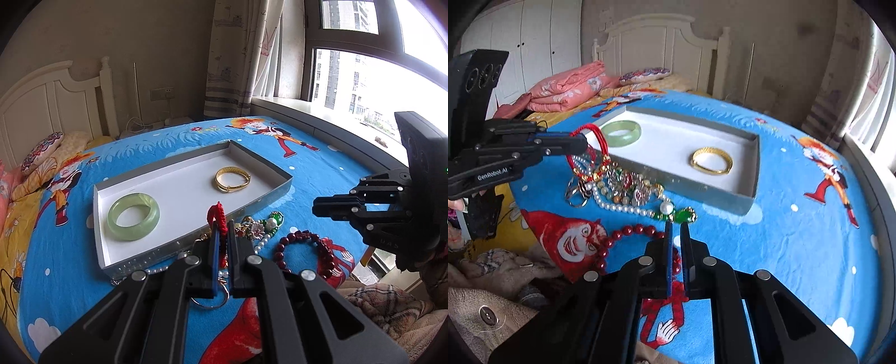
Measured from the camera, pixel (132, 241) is 192 mm away.
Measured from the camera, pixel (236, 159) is 361 mm away.
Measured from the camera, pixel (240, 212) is 212 mm away.
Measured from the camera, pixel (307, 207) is 251 mm away.
